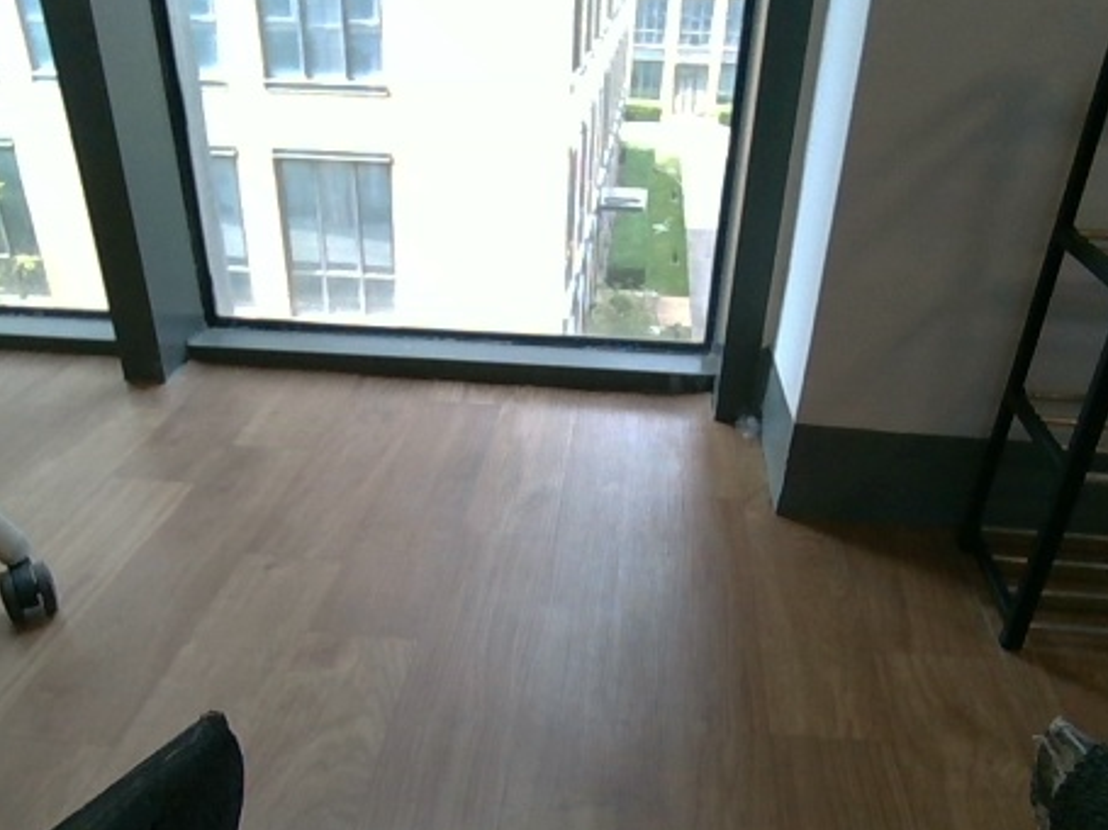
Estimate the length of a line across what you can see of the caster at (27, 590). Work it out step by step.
True size ≈ 5.7 cm
Edge pixels: (18, 562), (37, 620)
Size in pixels = √((37 − 18)² + (620 − 562)²) = 61 px
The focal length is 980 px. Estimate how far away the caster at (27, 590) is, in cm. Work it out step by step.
Distance = focal length × true size / size in pixels = 980 × 5.7 / 61 = 91.6 cm
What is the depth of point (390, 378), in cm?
147.1
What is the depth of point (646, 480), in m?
1.170
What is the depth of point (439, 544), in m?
1.040
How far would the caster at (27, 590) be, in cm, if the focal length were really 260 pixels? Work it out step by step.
Distance = focal length × true size / size in pixels = 260 × 5.7 / 61 = 24.3 cm
